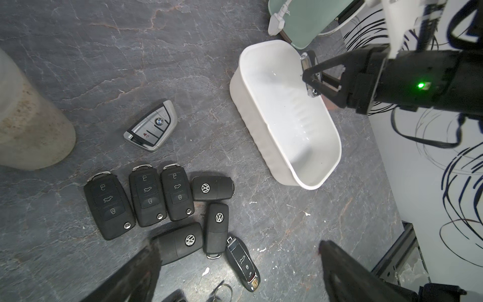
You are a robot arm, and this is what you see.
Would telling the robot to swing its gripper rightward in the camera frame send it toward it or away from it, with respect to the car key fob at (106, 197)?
away from it
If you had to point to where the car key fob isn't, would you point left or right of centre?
right
